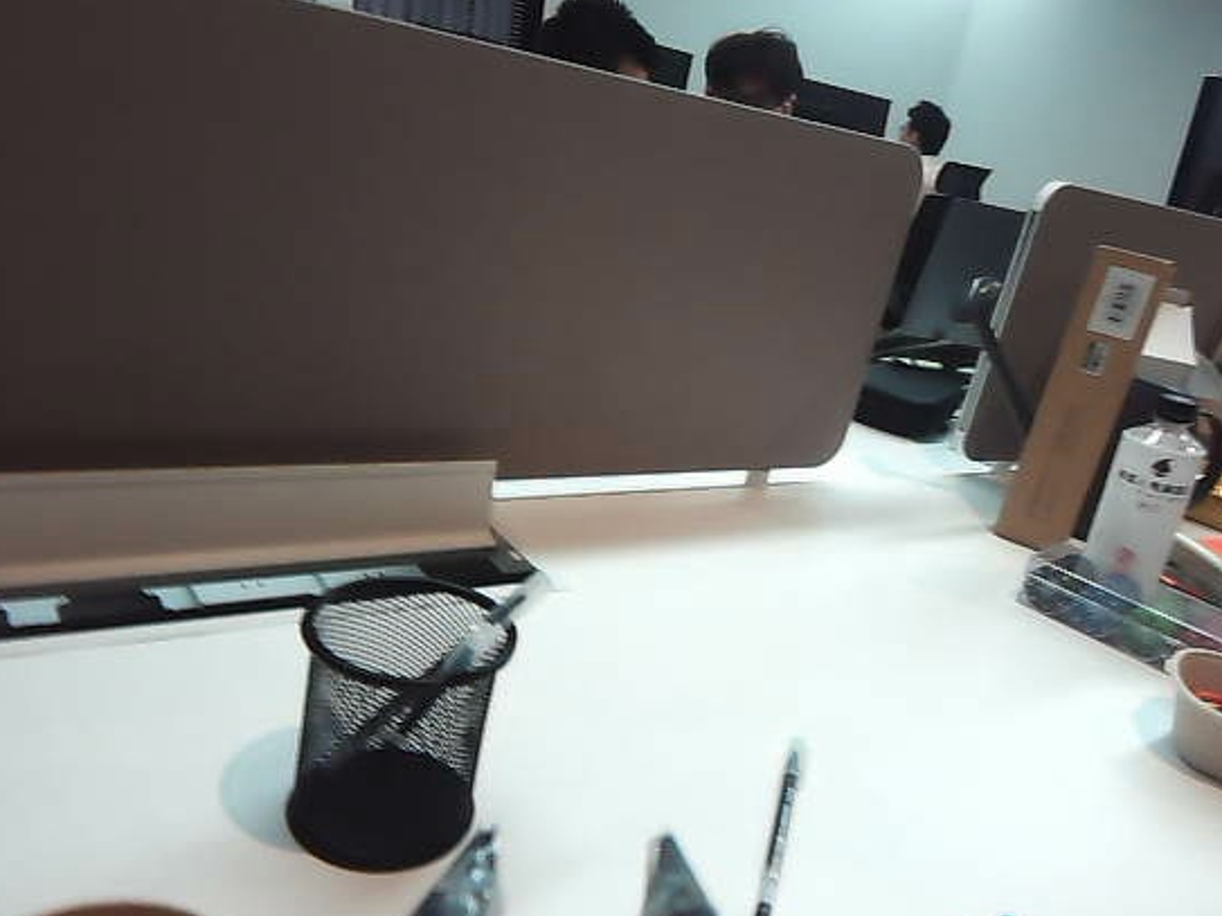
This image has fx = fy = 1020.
> is the pen container near (381, 800) thinner than 3 cm across
(A) No
(B) Yes
A
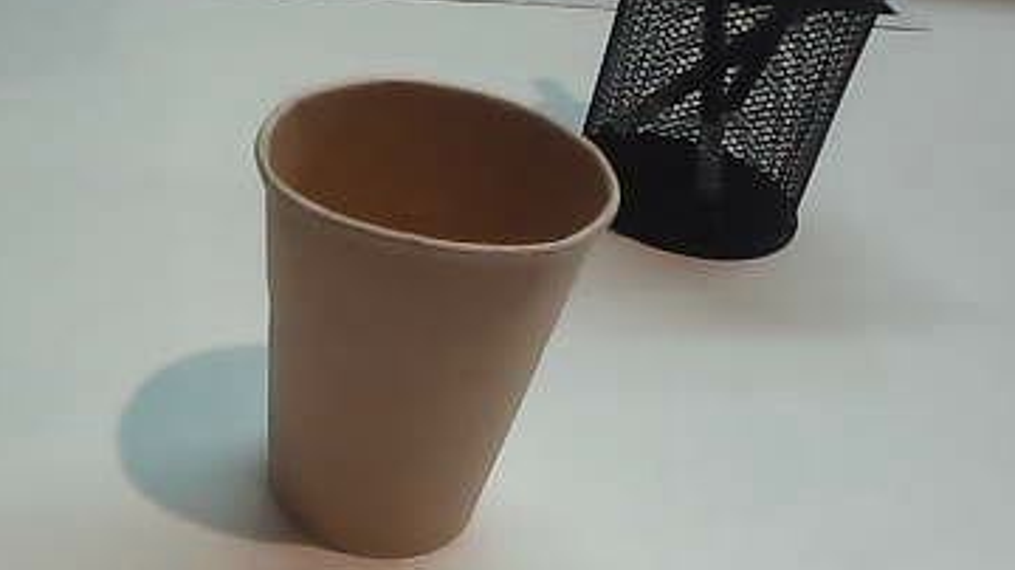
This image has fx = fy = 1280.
> is the beige paper cup thinner than 5 cm across
(A) Yes
(B) No
B
